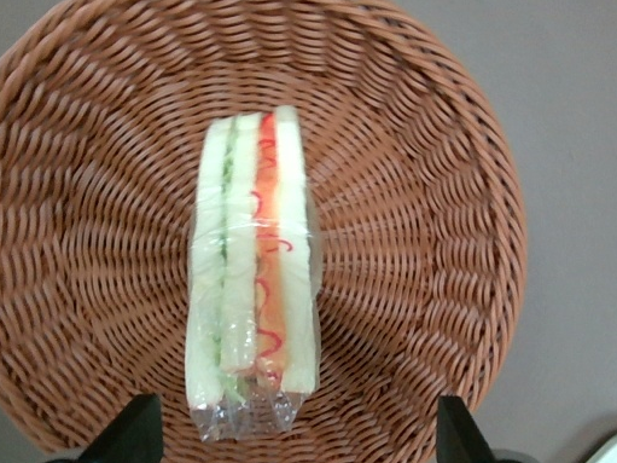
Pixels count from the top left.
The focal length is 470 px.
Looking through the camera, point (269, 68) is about 26.9 cm away.
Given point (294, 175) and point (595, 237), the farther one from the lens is point (595, 237).
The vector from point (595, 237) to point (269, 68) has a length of 22.7 cm.
